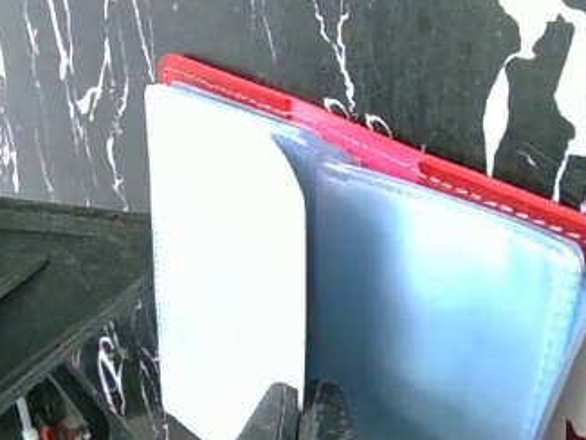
<question>What's the depth to the point at (417, 13) in inches? Just the number.</question>
<answer>5.1</answer>
<question>camera to the point at (529, 325) longer than camera to the point at (372, 247)? Yes or no?</question>
<answer>no</answer>
<question>Please identify which of the point at (520, 58) and the point at (125, 404) is nearest the camera.</question>
<answer>point at (520, 58)</answer>
<question>How far into the scene is the point at (246, 302), counting from the camera in inches? Just the number.</question>
<answer>7.1</answer>
